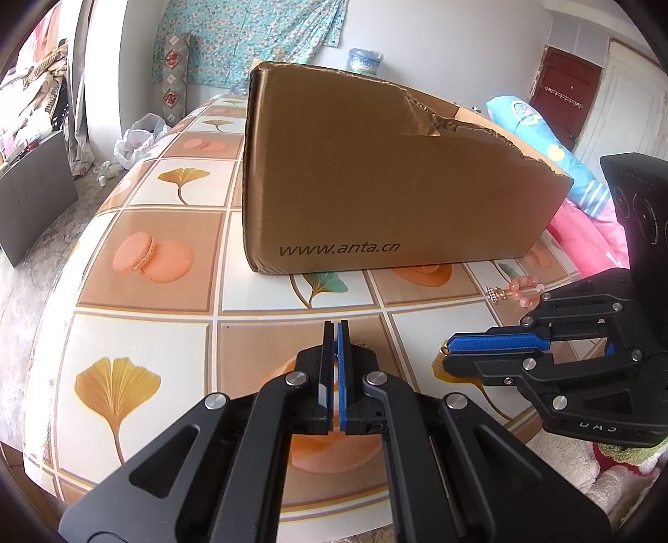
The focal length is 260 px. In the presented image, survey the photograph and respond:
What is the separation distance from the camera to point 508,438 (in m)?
0.046

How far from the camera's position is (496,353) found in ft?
0.350

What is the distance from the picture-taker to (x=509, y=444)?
0.144 ft

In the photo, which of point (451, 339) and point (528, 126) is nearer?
point (451, 339)

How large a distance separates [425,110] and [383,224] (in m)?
0.068

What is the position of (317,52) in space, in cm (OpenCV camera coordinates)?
(-13.9, -156.5, 139.5)

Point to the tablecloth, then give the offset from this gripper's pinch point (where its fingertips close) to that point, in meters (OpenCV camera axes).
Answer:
(167, 234), offset (-0.117, -0.057, 0.020)

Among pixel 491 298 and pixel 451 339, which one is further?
pixel 491 298

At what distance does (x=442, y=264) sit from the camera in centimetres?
19.5

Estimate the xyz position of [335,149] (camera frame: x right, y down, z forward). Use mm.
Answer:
(0, -49, 101)

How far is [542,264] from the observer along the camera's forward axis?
243mm

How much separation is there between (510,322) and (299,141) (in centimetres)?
19.5

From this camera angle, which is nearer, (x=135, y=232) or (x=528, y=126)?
(x=135, y=232)

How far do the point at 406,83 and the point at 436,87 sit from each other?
31.0 centimetres

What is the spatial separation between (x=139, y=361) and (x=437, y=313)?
17.6cm

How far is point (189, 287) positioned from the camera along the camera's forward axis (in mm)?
129

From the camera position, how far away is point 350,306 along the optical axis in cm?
14.8

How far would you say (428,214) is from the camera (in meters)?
0.146
